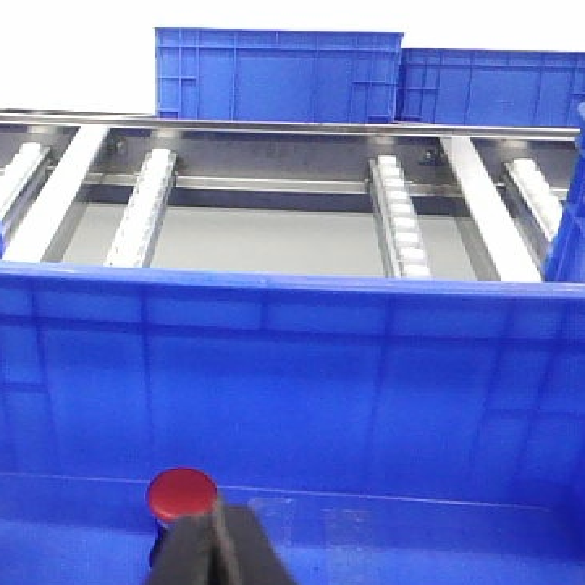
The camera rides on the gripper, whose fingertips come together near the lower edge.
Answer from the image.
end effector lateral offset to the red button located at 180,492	left 0.6 in
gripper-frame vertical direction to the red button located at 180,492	down
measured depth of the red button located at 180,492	17.0 in
